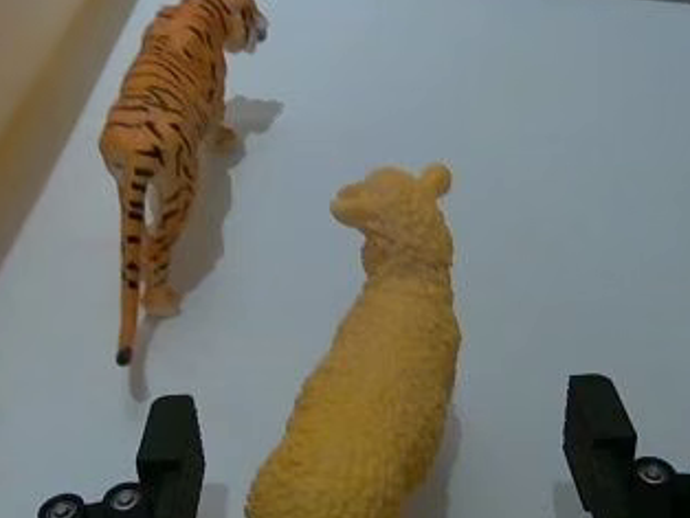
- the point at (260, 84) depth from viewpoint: 31.5 centimeters
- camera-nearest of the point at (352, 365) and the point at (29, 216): The point at (352, 365)
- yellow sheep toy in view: Yes
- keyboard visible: No
